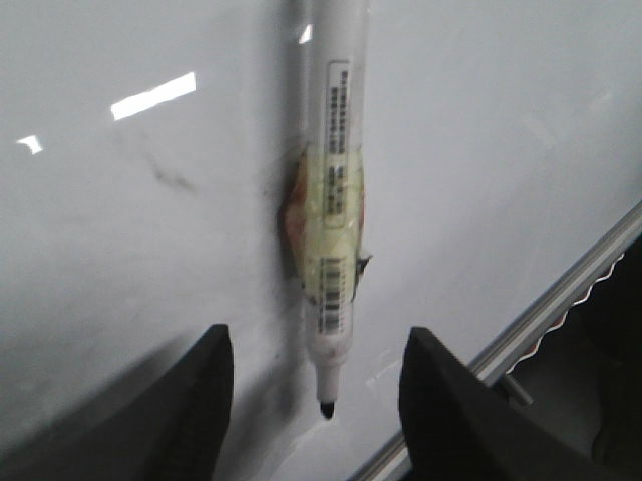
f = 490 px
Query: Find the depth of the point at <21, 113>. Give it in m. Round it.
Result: 0.11
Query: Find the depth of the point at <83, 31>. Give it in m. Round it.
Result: 0.11
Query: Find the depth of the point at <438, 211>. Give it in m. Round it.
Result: 0.19
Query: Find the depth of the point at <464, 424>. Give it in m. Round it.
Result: 0.08
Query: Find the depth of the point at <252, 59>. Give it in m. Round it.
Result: 0.13
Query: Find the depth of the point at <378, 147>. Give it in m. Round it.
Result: 0.17
